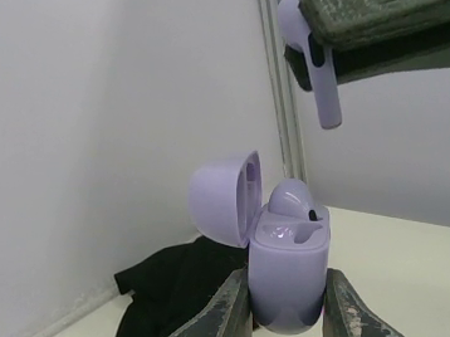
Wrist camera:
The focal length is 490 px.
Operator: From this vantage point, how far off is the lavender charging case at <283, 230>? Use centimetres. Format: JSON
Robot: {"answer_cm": 12.1}
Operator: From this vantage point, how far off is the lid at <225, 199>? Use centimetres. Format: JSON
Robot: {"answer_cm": 11.9}
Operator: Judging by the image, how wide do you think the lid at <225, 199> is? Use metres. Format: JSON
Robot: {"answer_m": 0.019}
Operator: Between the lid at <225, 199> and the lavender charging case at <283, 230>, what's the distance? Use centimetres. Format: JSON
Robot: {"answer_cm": 1.6}
